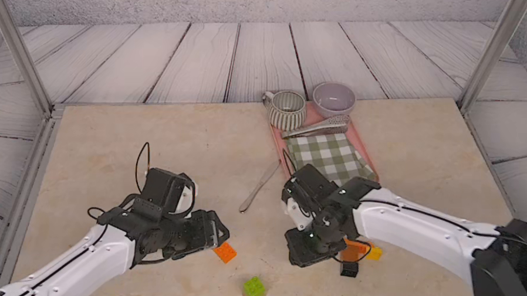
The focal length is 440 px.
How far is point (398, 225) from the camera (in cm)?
57.3
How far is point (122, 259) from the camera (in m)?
0.593
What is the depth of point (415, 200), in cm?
103.9
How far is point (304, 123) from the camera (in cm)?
115.7
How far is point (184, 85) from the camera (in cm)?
122.5
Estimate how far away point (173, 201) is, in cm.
70.7
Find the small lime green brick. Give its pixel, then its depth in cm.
(254, 289), 84.5 cm
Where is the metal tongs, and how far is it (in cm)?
(328, 126), 113.0 cm
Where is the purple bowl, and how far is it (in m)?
(331, 99), 1.205 m
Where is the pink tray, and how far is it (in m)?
(313, 120), 1.186 m
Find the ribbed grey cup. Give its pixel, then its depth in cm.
(287, 109), 112.9 cm
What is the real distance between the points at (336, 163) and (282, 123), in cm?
16.8
